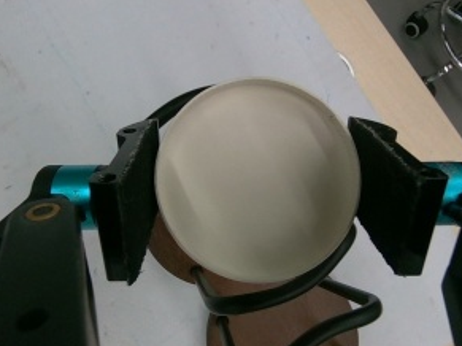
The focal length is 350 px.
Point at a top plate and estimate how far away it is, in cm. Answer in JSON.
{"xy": [259, 180], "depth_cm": 9.5}
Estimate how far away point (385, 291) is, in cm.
26.4
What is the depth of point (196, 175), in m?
0.095
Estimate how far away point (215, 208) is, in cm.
9.5
